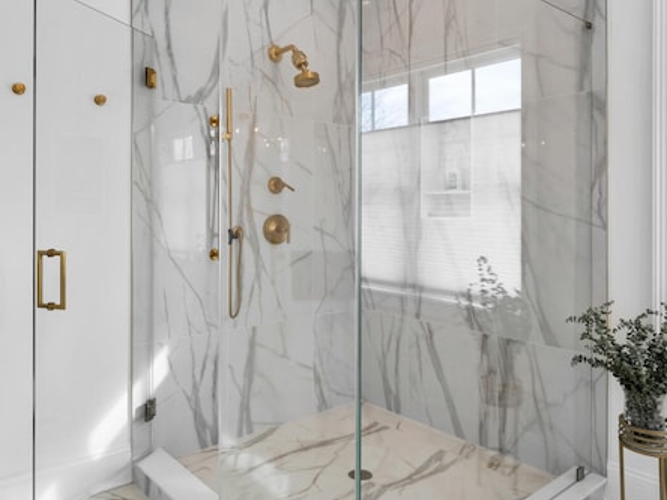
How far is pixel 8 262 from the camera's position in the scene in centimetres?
205

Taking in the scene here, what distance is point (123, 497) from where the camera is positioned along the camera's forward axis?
2277 mm

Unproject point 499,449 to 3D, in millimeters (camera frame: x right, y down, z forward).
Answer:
(608, 732, 1985)

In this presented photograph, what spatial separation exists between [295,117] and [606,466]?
195 cm

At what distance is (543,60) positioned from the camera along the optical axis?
2.06m

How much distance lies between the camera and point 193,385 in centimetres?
259

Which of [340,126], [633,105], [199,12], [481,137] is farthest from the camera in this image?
[199,12]

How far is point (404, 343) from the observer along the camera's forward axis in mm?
1701

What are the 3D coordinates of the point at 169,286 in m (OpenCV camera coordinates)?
(-0.77, 0.17, 2.47)

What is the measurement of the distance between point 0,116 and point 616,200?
246 cm

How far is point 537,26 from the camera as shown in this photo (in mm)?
2046

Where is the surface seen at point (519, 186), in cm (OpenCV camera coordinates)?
(69, -23, 198)

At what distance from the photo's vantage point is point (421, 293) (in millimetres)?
1716

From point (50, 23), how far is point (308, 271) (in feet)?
4.09

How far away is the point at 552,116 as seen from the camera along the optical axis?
6.89 ft

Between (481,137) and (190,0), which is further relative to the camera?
(190,0)

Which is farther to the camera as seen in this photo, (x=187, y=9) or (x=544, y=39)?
(x=187, y=9)

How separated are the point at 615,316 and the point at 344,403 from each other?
53.9 inches

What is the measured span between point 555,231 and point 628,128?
0.52 metres

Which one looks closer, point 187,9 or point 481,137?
point 481,137

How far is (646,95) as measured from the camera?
2.10 m

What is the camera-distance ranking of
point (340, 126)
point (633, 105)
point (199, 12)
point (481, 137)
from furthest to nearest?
point (199, 12), point (633, 105), point (481, 137), point (340, 126)

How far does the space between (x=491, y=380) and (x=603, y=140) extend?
43.9 inches
